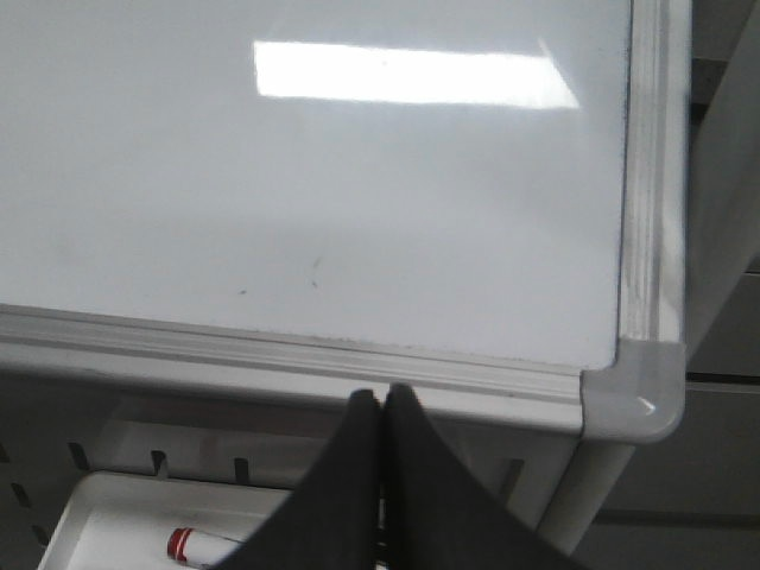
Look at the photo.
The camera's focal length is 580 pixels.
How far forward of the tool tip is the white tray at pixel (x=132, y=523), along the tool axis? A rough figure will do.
13 centimetres.
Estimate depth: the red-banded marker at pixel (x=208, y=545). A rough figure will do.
29 centimetres.
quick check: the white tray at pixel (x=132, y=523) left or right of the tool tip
Left.
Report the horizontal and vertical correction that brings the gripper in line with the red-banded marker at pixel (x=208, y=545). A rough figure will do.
Left 8 centimetres, down 15 centimetres.
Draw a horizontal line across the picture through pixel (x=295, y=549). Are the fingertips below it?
No.
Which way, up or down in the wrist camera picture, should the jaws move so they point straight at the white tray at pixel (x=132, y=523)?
Down.
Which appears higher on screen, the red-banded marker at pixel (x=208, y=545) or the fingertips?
The fingertips.
